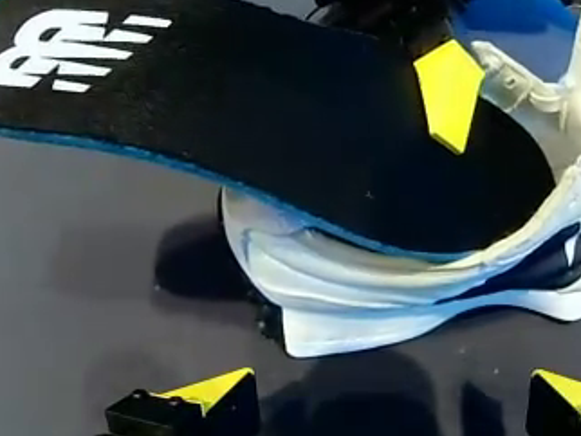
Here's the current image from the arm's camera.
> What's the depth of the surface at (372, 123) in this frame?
0.113 m.
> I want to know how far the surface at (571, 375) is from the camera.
0.153 m.
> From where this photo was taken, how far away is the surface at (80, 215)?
0.276 m.
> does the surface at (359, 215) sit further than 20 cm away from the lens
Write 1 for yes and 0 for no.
0
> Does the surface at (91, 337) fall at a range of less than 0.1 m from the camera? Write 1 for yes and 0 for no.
0
